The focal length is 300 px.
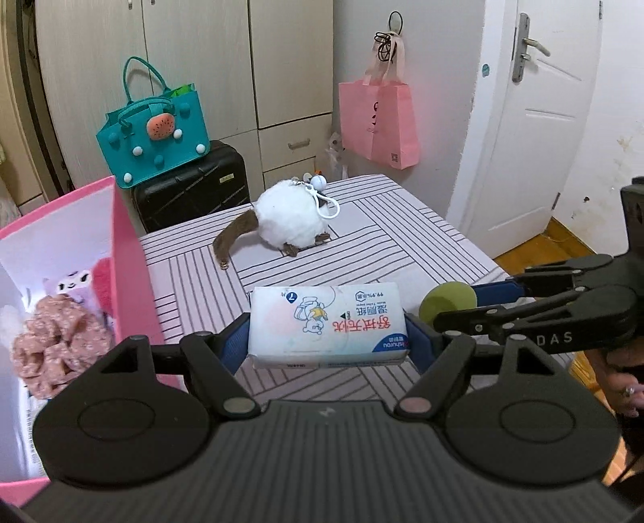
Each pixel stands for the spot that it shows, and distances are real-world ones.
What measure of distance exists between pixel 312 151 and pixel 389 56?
0.569 metres

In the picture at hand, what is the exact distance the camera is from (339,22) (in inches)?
36.70

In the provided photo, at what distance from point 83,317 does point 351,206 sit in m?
0.345

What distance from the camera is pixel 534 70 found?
25.03 inches

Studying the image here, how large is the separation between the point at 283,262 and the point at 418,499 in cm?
29.8

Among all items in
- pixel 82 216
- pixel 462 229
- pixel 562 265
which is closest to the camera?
pixel 562 265

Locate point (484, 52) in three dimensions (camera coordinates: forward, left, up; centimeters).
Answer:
(54.3, -38.9, 48.2)

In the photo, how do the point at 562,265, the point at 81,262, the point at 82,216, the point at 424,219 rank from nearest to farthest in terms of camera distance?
the point at 562,265, the point at 82,216, the point at 81,262, the point at 424,219

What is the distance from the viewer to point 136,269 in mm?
235

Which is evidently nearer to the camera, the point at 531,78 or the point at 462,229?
the point at 531,78

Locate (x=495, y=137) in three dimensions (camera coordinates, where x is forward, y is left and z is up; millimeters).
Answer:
(744, -502, 328)

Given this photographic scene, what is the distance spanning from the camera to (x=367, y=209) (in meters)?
0.402

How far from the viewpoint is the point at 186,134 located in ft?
2.366

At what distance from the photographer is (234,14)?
0.721 meters

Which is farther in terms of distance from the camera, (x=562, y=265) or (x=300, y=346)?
(x=562, y=265)

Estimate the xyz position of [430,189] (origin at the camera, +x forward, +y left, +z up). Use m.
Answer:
(0.889, -0.330, 0.186)

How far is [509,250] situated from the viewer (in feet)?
4.191

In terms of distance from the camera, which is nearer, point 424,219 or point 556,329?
point 556,329

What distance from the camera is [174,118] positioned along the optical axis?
65.9cm

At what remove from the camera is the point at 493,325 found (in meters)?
0.156

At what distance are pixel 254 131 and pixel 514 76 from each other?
2.960 feet

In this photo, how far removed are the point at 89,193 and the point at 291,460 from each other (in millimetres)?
333

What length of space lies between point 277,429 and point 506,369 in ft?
0.203
